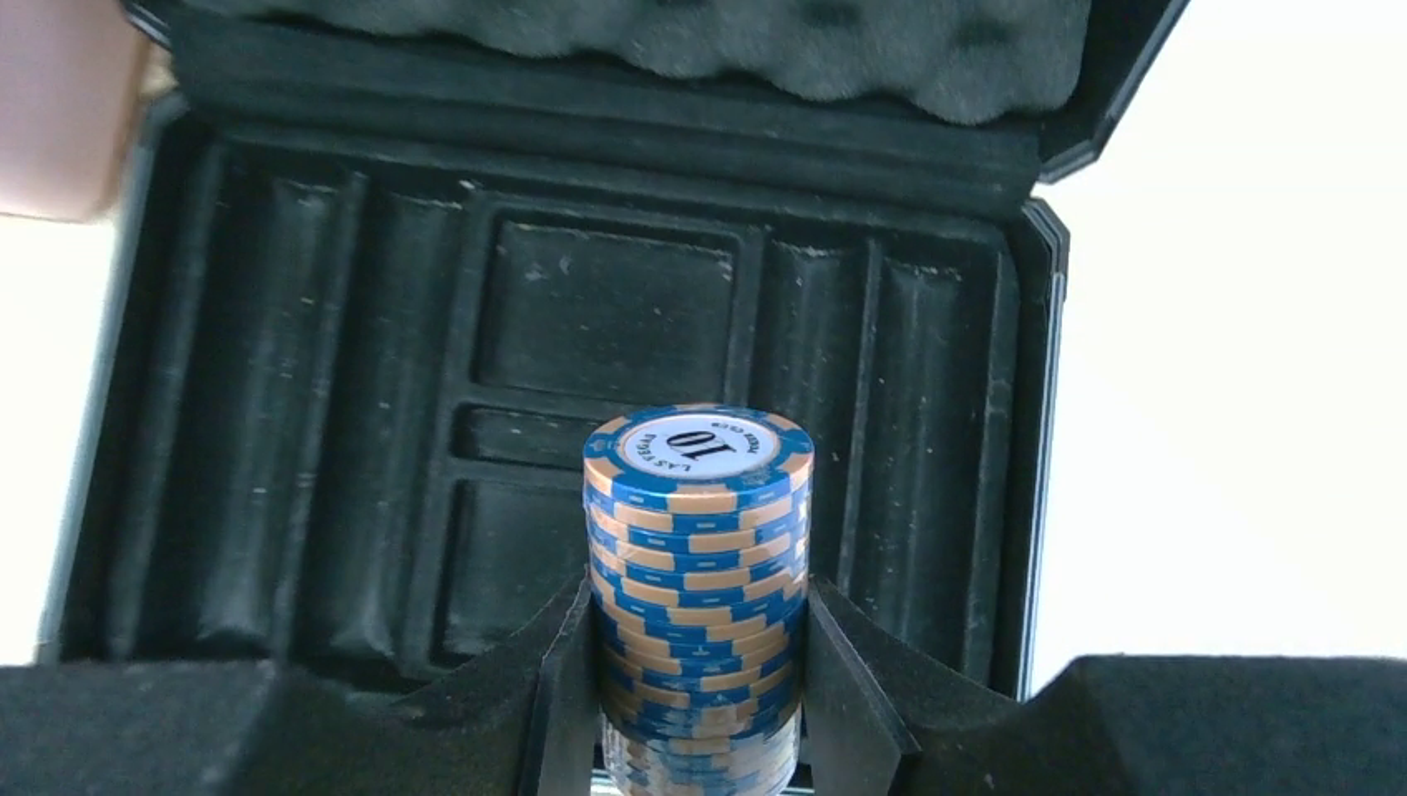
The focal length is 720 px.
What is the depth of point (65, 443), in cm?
27.4
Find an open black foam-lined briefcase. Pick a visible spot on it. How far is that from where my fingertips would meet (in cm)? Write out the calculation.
Where the fingertips would meet: at (704, 584), depth ≈ 14.6 cm
Open black foam-lined briefcase: at (599, 317), depth ≈ 28.3 cm
Ahead = object depth - fingertip depth = 28.3 - 14.6 = 13.7 cm
Right of the fingertips ≈ -4.3 cm
Down from the fingertips ≈ -7.1 cm
Straight-line distance = sqrt(ahead^2 + right^2 + down^2) = sqrt(13.7^2 + (-4.3)^2 + (-7.1)^2) = 16.0 cm
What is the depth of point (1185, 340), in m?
0.309
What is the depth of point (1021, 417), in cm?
26.1
